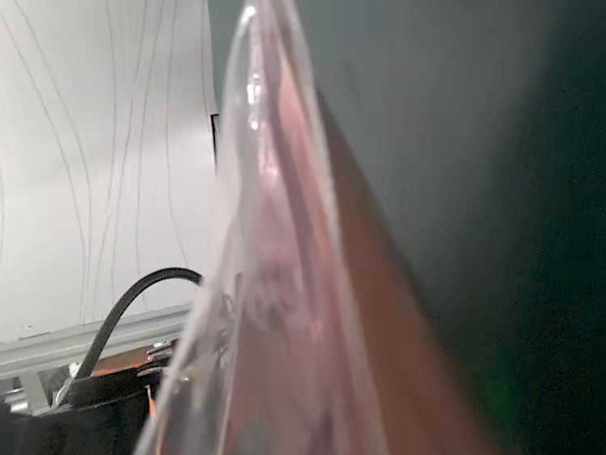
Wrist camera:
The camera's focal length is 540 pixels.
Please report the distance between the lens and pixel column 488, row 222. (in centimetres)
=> 8.5
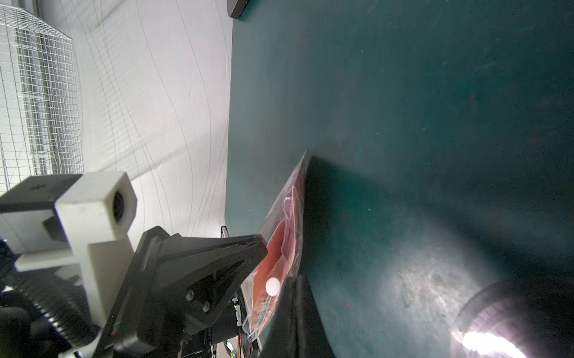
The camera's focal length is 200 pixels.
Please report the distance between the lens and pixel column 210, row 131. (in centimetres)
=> 63.0
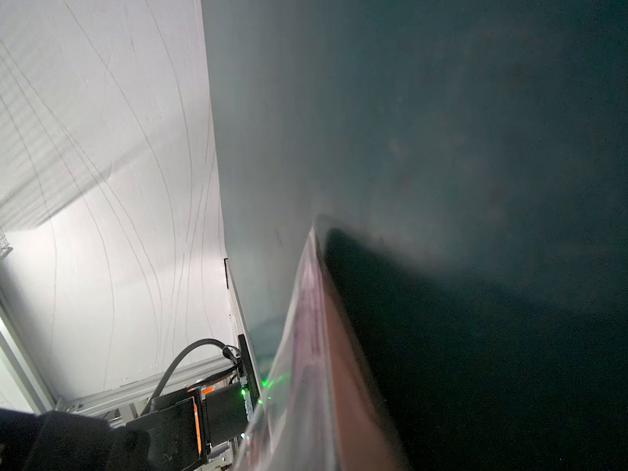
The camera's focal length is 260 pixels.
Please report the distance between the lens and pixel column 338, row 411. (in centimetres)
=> 7.0
